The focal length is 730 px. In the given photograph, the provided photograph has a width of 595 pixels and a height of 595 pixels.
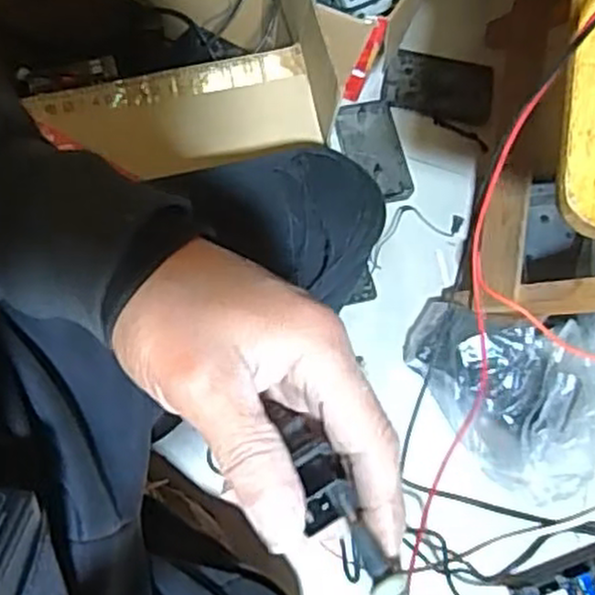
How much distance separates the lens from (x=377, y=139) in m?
1.043

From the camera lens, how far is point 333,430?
0.903ft

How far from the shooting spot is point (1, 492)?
377 mm

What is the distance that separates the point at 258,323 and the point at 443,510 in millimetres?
723

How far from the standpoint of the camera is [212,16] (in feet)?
2.677

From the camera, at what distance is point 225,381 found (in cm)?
26.1

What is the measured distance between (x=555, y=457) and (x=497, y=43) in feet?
1.935

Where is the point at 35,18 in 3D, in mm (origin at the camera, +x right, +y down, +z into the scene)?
(-292, -310, 764)

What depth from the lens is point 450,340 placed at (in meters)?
0.892

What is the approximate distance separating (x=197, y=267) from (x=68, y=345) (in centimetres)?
27.4

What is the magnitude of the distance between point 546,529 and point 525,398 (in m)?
0.168

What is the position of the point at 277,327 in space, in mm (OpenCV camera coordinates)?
(-8, 10, 270)

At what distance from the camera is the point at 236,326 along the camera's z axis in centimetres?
26.8

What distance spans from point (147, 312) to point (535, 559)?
780mm

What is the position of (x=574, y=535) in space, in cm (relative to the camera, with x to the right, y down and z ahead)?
(32.4, 27.6, 92.2)

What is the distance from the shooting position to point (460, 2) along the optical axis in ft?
3.646

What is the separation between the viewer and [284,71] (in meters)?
0.720
